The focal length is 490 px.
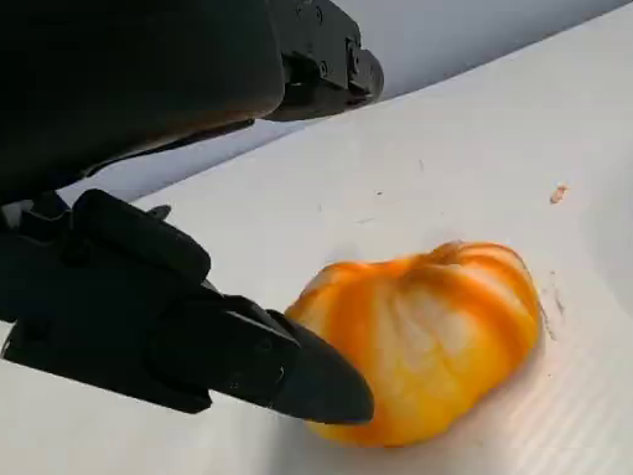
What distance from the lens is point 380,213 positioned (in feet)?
1.035

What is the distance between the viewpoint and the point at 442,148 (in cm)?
34.9

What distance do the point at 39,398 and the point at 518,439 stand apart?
0.301m

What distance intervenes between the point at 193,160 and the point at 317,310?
1.360 feet

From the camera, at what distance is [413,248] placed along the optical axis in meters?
0.273

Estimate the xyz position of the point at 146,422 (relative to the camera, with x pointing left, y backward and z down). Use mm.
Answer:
(89, -251, 97)

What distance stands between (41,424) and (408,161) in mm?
298

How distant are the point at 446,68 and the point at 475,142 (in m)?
0.139

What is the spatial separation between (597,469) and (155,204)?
1.616ft

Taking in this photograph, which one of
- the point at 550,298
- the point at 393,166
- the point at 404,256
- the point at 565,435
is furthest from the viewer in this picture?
the point at 393,166

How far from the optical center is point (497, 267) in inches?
7.41

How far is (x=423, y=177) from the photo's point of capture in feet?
1.076

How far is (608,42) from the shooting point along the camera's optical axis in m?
0.359

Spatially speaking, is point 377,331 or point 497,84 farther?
point 497,84

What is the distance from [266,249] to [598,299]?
21.0cm

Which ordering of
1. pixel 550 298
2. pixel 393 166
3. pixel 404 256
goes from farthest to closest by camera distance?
pixel 393 166 > pixel 404 256 > pixel 550 298

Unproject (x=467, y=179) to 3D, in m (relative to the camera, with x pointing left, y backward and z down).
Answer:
(-0.092, -0.304, -0.036)

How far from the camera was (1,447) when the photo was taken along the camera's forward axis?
0.292 metres

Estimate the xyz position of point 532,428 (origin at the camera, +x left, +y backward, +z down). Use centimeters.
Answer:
(-7.1, -16.5, 6.3)

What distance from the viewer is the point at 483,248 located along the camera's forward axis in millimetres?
199

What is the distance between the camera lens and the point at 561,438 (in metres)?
0.159

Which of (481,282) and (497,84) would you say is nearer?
(481,282)

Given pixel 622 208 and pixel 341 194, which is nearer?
pixel 622 208
